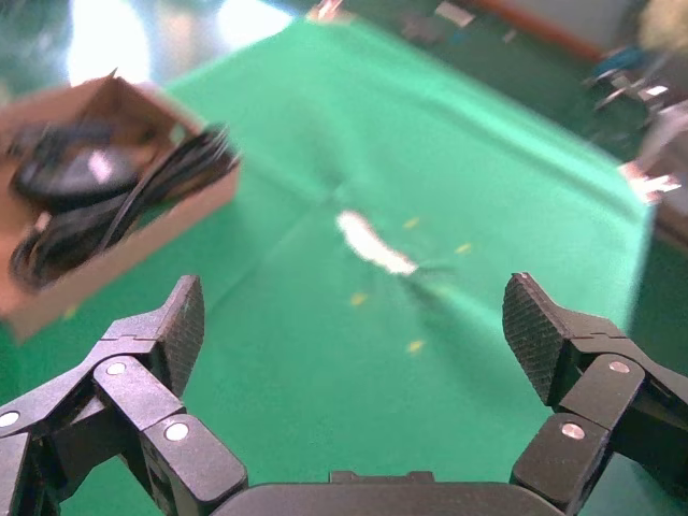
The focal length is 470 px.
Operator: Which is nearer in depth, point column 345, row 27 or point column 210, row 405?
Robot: point column 210, row 405
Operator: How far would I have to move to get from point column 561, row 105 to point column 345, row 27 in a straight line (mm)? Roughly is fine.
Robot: 1790 mm
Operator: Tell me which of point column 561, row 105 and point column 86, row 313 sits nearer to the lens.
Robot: point column 86, row 313
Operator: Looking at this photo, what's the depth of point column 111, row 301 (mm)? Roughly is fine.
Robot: 377 mm
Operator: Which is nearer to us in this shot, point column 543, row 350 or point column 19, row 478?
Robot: point column 19, row 478
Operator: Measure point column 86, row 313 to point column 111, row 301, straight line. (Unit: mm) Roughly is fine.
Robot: 20 mm
